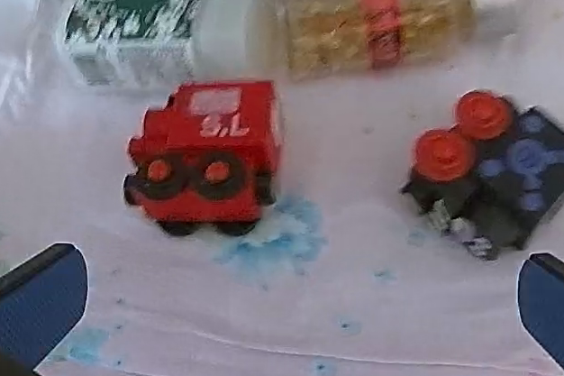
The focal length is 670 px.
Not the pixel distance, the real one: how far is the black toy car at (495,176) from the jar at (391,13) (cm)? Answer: 7
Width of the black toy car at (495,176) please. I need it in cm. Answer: 5
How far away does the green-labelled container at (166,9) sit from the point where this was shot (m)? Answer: 0.25
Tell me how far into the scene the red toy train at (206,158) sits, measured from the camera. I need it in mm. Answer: 224
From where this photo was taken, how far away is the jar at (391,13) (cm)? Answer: 24
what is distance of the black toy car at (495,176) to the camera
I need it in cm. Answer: 21
